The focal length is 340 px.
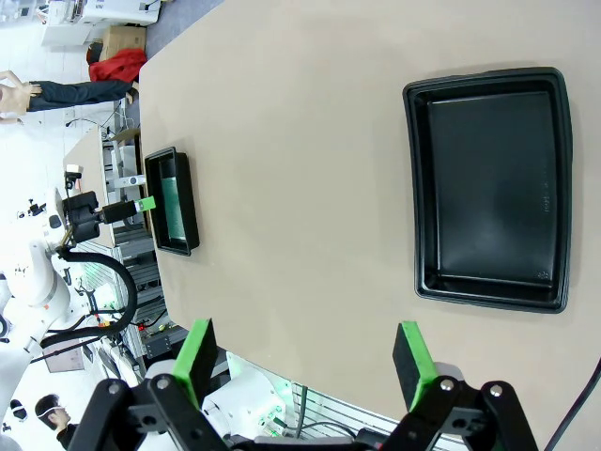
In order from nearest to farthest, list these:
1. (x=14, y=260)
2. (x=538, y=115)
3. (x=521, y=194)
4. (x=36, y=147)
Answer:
(x=538, y=115) → (x=521, y=194) → (x=14, y=260) → (x=36, y=147)

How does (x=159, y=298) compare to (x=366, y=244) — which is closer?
(x=366, y=244)

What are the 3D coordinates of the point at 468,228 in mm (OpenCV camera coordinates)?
(151, -5, 278)

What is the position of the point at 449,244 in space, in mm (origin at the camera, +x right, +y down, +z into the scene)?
(138, 10, 291)

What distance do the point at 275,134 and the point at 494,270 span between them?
0.971ft

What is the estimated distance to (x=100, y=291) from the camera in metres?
1.48

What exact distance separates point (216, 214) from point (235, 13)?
31.7cm

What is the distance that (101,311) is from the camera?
144.6cm

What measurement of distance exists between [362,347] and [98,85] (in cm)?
289.5

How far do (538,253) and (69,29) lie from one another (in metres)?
3.27

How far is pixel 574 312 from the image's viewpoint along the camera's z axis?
8.68 inches

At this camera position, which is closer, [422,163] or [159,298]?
[422,163]

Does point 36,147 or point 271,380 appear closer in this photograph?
point 271,380

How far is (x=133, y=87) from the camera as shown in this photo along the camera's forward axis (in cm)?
244.0

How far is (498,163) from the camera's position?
249mm

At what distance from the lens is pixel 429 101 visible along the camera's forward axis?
0.887 ft

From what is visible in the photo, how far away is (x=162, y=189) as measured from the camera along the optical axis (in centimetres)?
62.5

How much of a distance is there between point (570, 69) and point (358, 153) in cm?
22.9

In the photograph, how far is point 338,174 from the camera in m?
0.36

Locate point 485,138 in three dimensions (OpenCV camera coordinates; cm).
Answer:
(15.9, -8.2, 25.0)

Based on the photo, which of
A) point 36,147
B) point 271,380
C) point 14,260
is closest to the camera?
point 14,260

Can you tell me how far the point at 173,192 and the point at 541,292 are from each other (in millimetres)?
591

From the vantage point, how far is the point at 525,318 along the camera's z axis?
0.832 ft
